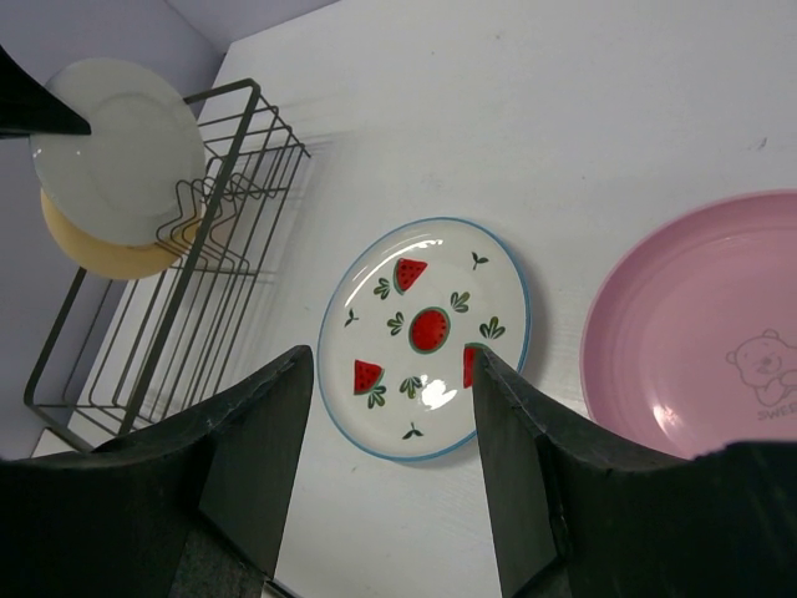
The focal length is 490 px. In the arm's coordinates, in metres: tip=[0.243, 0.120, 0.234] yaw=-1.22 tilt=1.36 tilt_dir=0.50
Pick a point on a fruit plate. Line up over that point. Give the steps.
Fruit plate: at (438, 292)
Spot straight below the gripper: (595, 447)
Offset right in the picture ≈ -0.107 m
Offset up in the picture ≈ 0.134 m
Picture right, in the arm's axes = (cos(yaw), sin(yaw)) = (cos(-1.22), sin(-1.22)) = (0.344, -0.939)
Picture up, in the arm's axes = (-sin(yaw), cos(yaw)) = (0.939, 0.344)
Move = offset right × picture right + offset up × picture up = -0.107 × (0.344, -0.939) + 0.134 × (0.939, 0.344) = (0.089, 0.147) m
Goal = tip + move = (0.243, 0.120) + (0.089, 0.147) = (0.332, 0.267) m
Distance to move = √(0.089² + 0.147²) = 0.172 m
Lined up before the move (within 0.02 m)? 0.172 ≥ 0.02, so no
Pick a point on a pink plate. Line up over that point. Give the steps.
Pink plate: at (690, 343)
Spot straight below the gripper: (595, 447)
Offset right in the picture ≈ 0.067 m
Offset up in the picture ≈ 0.056 m
Picture right, in the arm's axes = (cos(yaw), sin(yaw)) = (cos(-1.22), sin(-1.22)) = (0.344, -0.939)
Picture up, in the arm's axes = (-sin(yaw), cos(yaw)) = (0.939, 0.344)
Move = offset right × picture right + offset up × picture up = 0.067 × (0.344, -0.939) + 0.056 × (0.939, 0.344) = (0.076, -0.044) m
Goal = tip + move = (0.243, 0.120) + (0.076, -0.044) = (0.319, 0.076) m
Distance to move = √(0.076² + (-0.044)²) = 0.088 m
Lined up before the move (within 0.02 m)? 0.088 ≥ 0.02, so no
